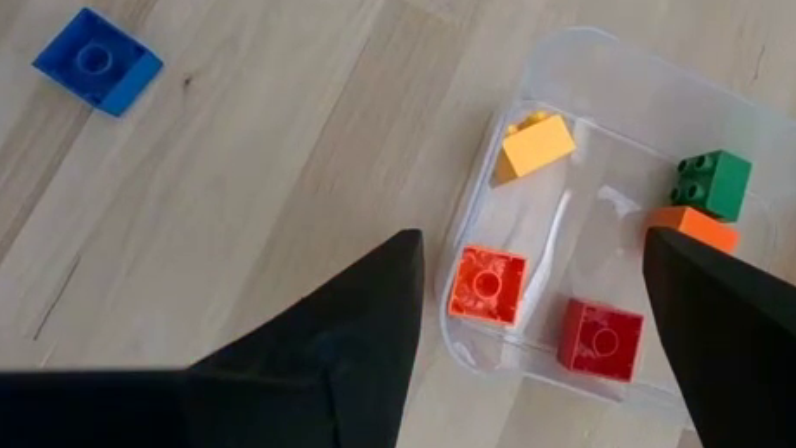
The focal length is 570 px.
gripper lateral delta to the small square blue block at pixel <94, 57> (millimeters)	173 to the left
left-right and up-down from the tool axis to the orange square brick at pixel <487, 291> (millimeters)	7 to the left and 87 down
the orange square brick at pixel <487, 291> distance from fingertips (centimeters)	15.3
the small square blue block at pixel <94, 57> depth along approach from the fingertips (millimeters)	141
